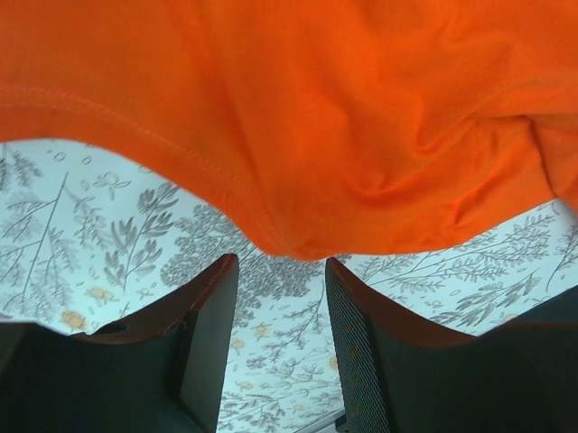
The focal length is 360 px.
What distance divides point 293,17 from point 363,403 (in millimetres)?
149

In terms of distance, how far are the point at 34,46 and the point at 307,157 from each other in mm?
139

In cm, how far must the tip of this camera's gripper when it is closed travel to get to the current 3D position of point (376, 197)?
8.1

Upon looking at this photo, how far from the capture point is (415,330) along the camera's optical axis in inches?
2.82

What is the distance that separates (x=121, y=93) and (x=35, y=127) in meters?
0.06

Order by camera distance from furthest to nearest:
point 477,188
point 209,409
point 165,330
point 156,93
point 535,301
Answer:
1. point 535,301
2. point 477,188
3. point 156,93
4. point 209,409
5. point 165,330

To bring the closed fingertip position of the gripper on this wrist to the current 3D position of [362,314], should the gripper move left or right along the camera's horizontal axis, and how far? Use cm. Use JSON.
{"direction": "right", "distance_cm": 2.1}

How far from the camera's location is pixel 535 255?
243mm

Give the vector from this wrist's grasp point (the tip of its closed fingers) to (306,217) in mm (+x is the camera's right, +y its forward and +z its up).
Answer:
(16, 58, 19)

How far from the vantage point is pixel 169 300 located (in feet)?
0.31

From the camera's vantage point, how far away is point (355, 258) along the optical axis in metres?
0.25

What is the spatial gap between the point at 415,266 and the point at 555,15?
0.16m

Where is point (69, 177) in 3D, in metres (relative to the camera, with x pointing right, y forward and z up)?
(-0.126, 0.209, 0.025)

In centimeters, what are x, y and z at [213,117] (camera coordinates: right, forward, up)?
(-3.5, 18.1, 5.2)

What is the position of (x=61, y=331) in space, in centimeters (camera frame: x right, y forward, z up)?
(-18.7, 29.8, -9.5)

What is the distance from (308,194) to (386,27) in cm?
9.0

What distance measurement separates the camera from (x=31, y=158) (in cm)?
20.1

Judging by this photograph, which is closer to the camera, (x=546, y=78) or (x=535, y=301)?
(x=546, y=78)

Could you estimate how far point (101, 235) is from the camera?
23.5cm

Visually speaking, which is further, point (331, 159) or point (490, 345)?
point (331, 159)

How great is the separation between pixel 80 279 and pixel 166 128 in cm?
14.9

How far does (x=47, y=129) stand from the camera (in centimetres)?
18.8

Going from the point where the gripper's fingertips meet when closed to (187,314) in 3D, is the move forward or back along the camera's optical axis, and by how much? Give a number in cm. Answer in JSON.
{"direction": "back", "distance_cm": 6.6}

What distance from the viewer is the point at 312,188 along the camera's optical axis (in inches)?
7.87

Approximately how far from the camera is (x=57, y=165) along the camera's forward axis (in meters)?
0.20

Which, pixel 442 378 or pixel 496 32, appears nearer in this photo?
pixel 442 378

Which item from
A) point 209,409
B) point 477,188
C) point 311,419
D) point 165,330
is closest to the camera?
point 165,330
